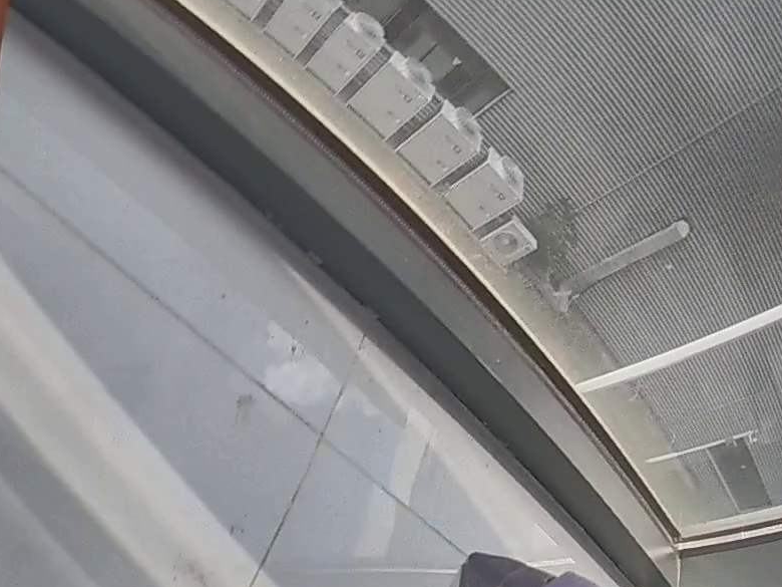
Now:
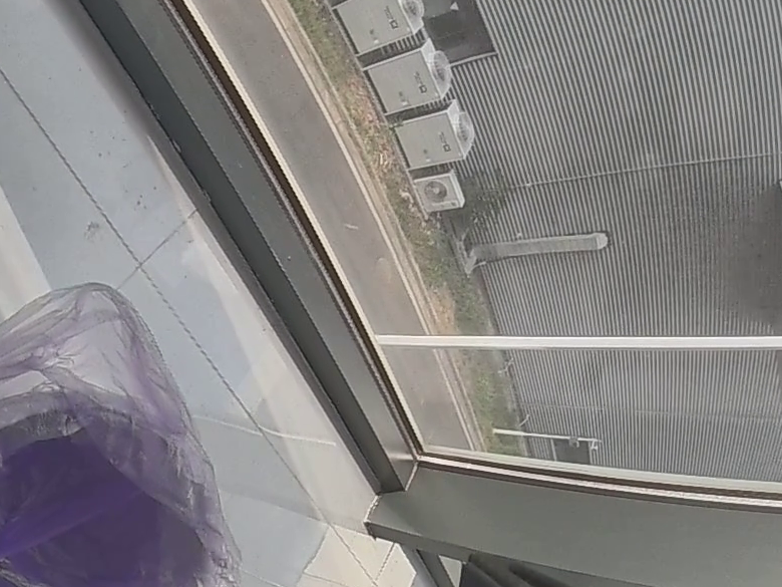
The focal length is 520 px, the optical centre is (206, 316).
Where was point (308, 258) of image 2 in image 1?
[513, 353]
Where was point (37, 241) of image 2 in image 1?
[172, 446]
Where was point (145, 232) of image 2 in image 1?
[313, 386]
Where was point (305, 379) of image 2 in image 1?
[543, 508]
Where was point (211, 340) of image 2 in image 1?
[433, 505]
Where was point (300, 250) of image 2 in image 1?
[502, 346]
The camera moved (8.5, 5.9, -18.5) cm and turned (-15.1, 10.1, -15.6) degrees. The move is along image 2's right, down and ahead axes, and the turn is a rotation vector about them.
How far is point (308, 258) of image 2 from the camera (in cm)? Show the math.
Same point in image 1: (513, 353)
Lens distortion: too large to triangulate
Estimated depth ≈ 75.5 cm
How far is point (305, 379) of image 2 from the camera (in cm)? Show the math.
Same point in image 1: (543, 508)
Lens distortion: too large to triangulate
Estimated depth ≈ 83.9 cm
